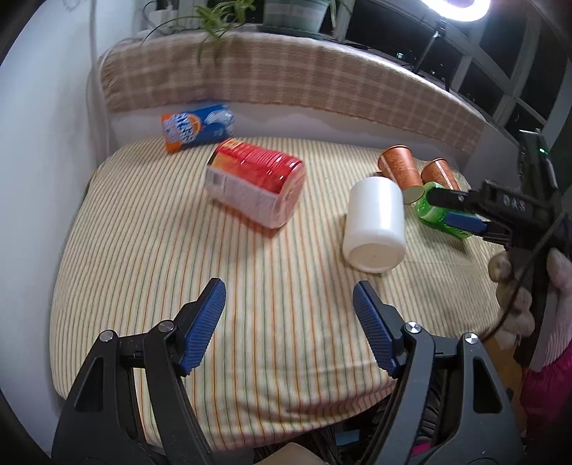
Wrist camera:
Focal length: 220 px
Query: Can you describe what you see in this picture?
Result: A striped cloth-covered surface holds a white cup-like object, a red can-like object, a blue and orange item, two brown cylindrical items and a green object, with black gripper fingers in front and another robot arm at the right.
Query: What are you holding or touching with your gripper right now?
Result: Nothing; the gripper is empty.
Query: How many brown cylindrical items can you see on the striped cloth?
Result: There are two brown cylindrical items.
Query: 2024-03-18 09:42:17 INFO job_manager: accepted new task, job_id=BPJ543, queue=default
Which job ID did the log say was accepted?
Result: The accepted job ID was BPJ543.
Query: nearer the camera? the surface at (379, 248) or the blue-orange packet seen at (196, 127)
Result: the surface at (379, 248)
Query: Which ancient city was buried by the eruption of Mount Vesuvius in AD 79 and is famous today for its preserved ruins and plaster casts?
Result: That city was Pompeii.
Query: Please tell me the depth of the surface at (348, 119) as seen from the camera. Measure in mm. Roughly is fine.
Result: 394 mm
